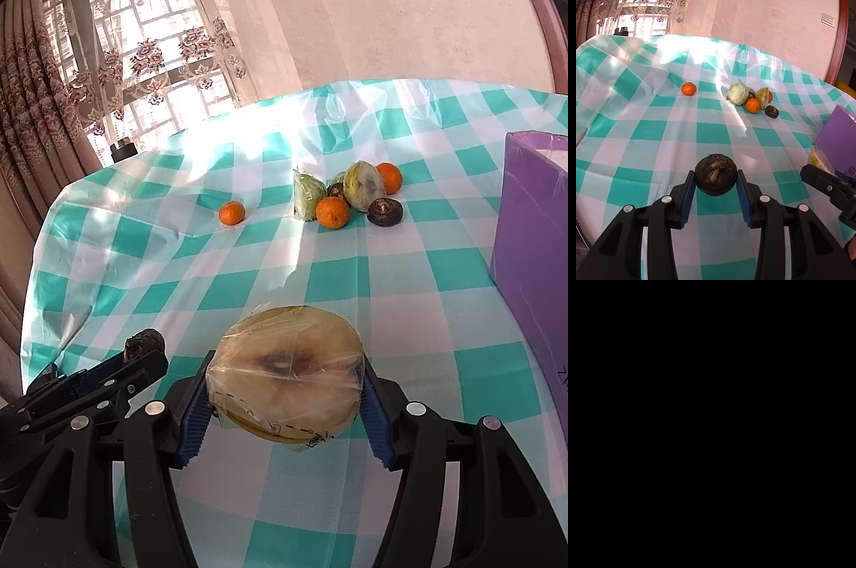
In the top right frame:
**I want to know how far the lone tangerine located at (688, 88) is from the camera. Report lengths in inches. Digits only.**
12.6

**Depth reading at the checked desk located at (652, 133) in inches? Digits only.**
8.1

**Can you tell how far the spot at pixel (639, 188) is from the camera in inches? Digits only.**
5.2

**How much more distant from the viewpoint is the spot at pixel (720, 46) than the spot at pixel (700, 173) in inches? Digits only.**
10.9

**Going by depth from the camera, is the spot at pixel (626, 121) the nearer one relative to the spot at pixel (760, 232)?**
No.

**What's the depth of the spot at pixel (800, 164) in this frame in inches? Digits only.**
8.2

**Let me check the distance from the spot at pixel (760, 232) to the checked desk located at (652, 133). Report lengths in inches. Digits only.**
8.4

